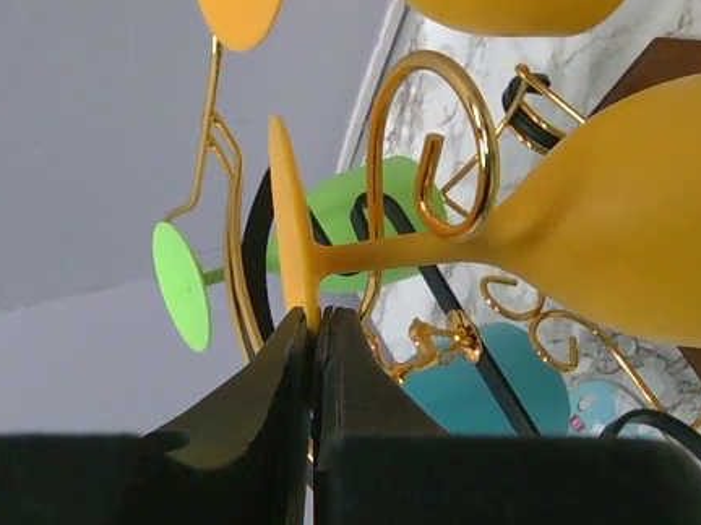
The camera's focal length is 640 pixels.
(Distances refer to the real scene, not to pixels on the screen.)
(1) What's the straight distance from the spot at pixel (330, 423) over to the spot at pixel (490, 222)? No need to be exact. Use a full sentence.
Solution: The straight-line distance between the spot at pixel (330, 423) and the spot at pixel (490, 222) is 4 inches.
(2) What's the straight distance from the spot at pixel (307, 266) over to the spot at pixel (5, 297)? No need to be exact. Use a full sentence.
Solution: The straight-line distance between the spot at pixel (307, 266) and the spot at pixel (5, 297) is 24 inches.
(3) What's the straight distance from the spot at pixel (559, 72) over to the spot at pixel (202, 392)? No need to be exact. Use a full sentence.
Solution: The straight-line distance between the spot at pixel (559, 72) and the spot at pixel (202, 392) is 18 inches.
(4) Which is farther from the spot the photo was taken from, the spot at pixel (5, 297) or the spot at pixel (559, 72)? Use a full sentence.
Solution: Between the spot at pixel (5, 297) and the spot at pixel (559, 72), the object deeper in the scene is the spot at pixel (5, 297).
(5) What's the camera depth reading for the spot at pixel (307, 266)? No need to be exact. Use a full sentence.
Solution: From the viewpoint of this photo, the spot at pixel (307, 266) is 6 inches away.
